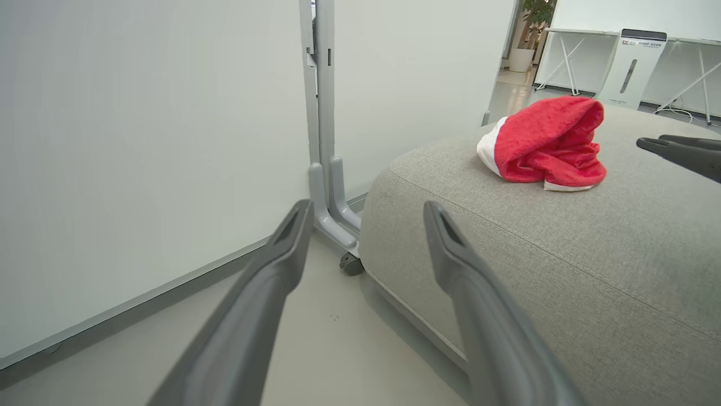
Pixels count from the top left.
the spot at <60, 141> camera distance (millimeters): 362
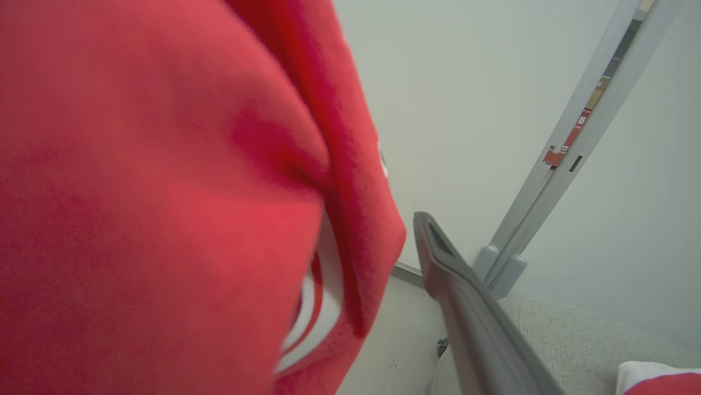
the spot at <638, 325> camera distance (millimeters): 602
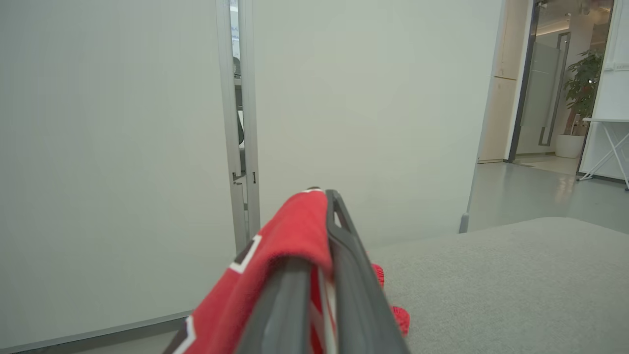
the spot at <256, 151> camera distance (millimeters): 697
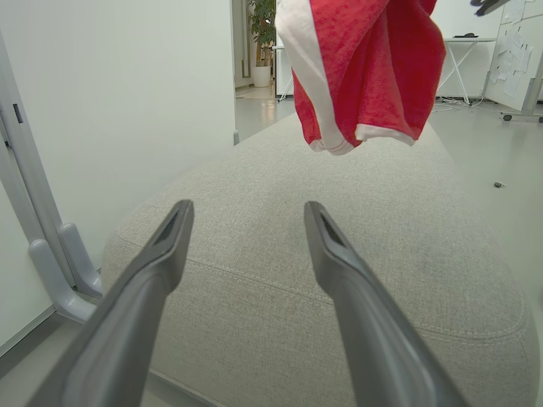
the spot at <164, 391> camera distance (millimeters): 488
